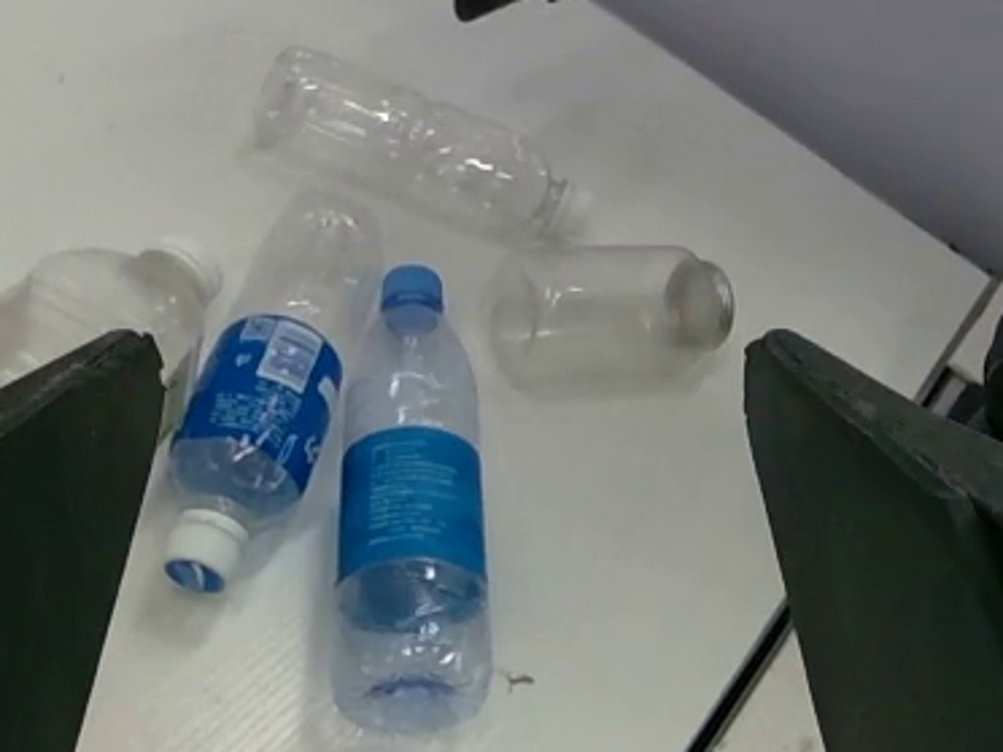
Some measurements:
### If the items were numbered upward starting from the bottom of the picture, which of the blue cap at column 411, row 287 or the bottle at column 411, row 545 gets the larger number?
The blue cap

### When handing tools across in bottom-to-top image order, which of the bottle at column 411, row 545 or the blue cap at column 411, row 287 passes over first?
The bottle

